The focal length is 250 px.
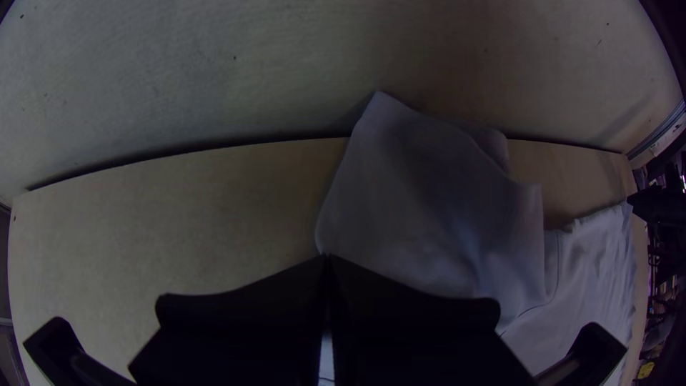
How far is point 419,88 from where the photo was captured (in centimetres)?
14.3

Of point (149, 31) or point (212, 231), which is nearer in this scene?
point (149, 31)

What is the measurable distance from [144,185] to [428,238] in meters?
0.180

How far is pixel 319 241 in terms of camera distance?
0.411 feet

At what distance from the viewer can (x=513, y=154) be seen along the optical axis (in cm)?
18.0

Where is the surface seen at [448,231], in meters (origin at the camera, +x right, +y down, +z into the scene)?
(0.071, 0.021, 0.133)

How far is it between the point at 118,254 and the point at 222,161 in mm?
96

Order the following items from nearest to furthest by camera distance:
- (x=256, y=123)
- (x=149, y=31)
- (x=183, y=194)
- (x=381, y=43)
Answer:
1. (x=149, y=31)
2. (x=381, y=43)
3. (x=183, y=194)
4. (x=256, y=123)

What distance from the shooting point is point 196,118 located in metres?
0.141

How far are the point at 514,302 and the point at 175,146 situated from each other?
0.896 ft

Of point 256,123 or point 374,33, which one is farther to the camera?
point 256,123

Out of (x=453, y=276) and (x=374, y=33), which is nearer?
(x=374, y=33)

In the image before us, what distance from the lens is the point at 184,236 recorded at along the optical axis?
0.124 metres

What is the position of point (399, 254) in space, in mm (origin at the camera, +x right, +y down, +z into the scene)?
(39, 32, 127)

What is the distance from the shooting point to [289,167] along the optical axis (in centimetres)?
14.4

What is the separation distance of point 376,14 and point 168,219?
159 mm

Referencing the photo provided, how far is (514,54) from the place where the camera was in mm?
108

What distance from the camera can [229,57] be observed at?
10.5cm

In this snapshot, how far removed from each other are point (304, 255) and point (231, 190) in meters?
0.056

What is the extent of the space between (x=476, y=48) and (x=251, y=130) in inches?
6.28

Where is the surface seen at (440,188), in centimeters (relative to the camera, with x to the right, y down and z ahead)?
(6.8, -0.5, 13.8)

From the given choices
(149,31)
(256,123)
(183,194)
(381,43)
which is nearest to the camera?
(149,31)

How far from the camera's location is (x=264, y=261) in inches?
4.92
